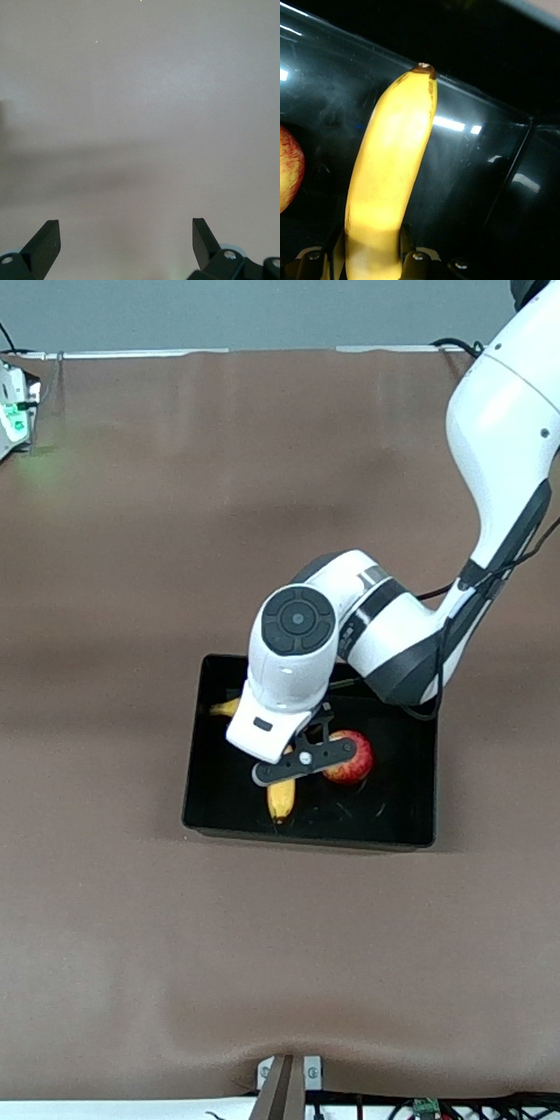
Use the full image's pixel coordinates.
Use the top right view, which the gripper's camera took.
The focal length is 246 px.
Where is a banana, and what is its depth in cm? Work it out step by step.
Location: (385, 189)
Endpoints: (351, 175), (412, 188)
Span in pixels = √((412 - 351)² + (188 - 175)²) = 62 px
Real span ≈ 3.5 cm
Distance = focal length · real span / span in pixels = 246 · 3.5 / 62 = 13.9 cm
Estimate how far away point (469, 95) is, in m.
0.20
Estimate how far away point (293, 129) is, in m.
0.19
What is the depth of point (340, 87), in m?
0.19
